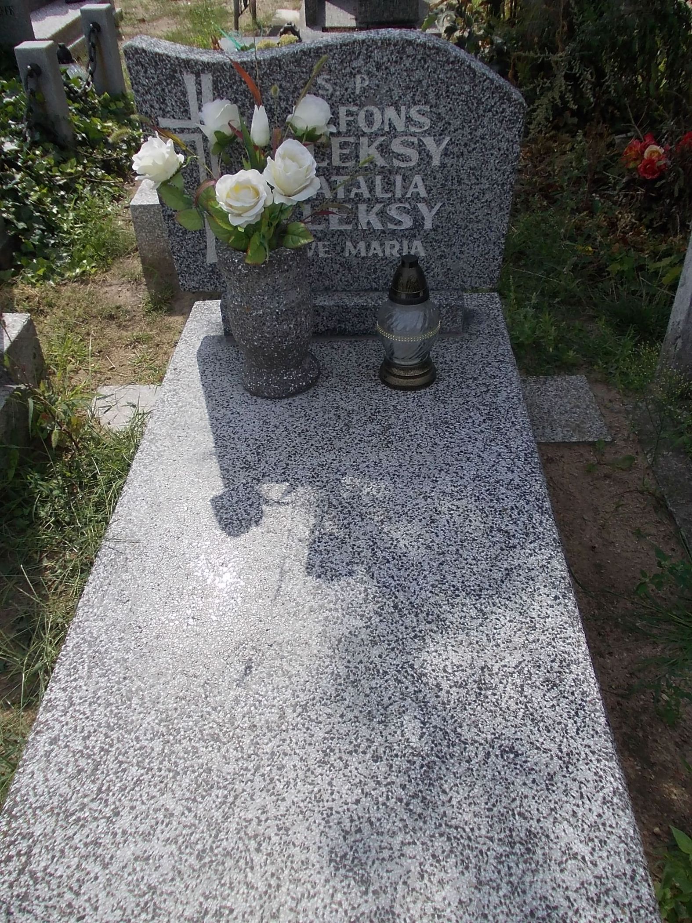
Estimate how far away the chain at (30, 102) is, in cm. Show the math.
Endpoints: (32, 63), (30, 142)
Physical span ≈ 31.0 cm
Span in the image = √((32 − 30)² + (142 − 63)²) = 79 px
Focal length ≈ 750 px
Distance = focal length × physical span ÷ span in the image = 750 × 31.0 ÷ 79 = 294.3 cm
